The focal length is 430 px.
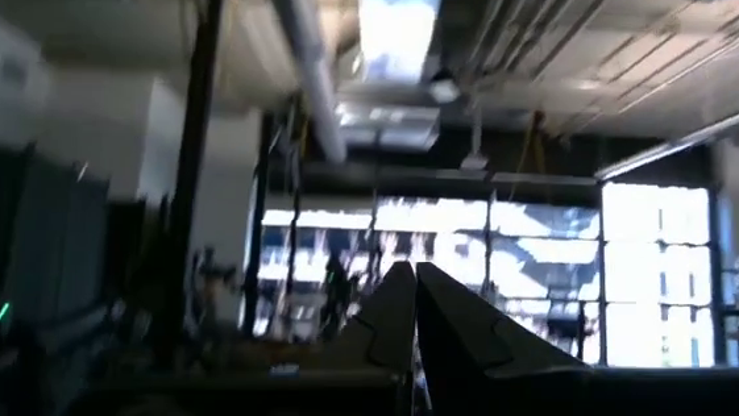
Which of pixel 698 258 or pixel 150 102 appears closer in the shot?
pixel 150 102

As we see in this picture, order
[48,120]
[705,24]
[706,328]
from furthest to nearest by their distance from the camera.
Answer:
[706,328] → [48,120] → [705,24]

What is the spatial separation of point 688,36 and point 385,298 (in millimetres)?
3468

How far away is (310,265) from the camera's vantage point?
3.840 m

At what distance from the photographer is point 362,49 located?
9.168 ft

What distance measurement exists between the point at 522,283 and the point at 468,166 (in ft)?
3.982

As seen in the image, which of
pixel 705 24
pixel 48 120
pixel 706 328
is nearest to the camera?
pixel 705 24

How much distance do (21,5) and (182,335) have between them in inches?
128.88

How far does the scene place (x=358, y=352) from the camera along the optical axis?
63 mm

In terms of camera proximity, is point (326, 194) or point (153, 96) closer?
point (153, 96)

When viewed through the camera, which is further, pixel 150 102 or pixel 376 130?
pixel 376 130

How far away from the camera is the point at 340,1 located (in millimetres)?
2718

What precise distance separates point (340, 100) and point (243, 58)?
84.6 centimetres

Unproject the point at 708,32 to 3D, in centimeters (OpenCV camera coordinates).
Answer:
(211.5, -109.8, 260.6)

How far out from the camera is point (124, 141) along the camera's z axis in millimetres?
3302

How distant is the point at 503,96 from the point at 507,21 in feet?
2.900

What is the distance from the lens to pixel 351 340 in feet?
0.219

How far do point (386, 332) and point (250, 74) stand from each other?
3.690 meters

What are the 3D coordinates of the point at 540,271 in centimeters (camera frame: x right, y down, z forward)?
(161.3, 60.2, 398.4)

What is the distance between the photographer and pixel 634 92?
10.798 ft

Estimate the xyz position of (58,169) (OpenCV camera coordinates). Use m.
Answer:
(-1.591, -0.198, 2.228)

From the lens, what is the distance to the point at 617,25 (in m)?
2.636

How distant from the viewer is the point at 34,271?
80.30 inches
